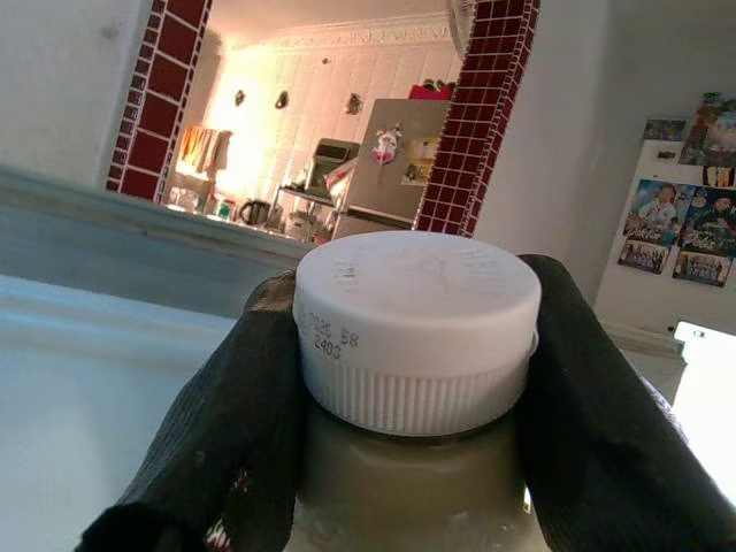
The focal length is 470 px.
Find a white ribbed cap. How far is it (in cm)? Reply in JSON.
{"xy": [418, 321], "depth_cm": 5.7}
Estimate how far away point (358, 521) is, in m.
0.065
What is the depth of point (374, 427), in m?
0.062
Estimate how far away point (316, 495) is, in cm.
6.8
